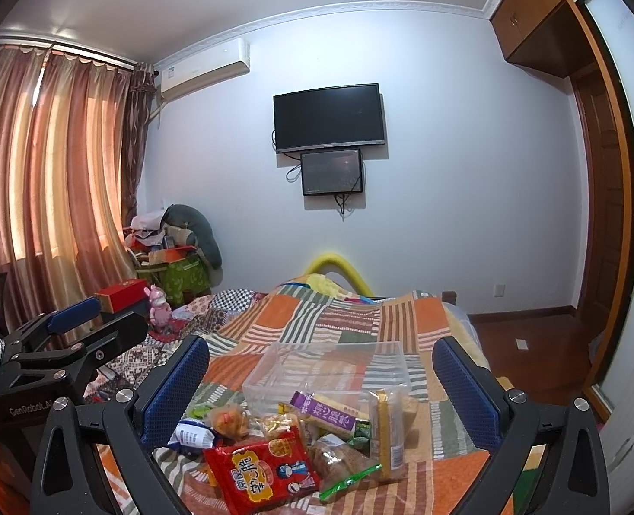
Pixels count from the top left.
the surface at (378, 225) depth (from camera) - 5.7 ft
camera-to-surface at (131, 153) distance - 5.9 ft
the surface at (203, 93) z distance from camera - 5.9 ft
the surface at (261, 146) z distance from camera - 5.9 ft
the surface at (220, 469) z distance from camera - 0.7 ft
